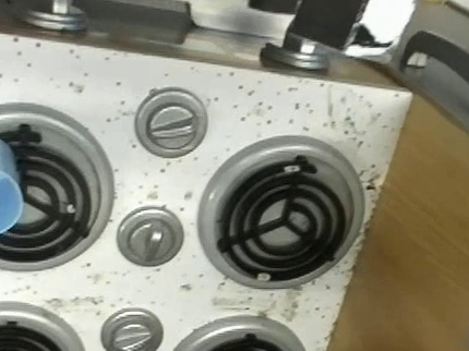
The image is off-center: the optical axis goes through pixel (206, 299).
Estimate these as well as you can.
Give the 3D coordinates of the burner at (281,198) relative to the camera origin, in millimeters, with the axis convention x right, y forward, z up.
(61, 609, 74)

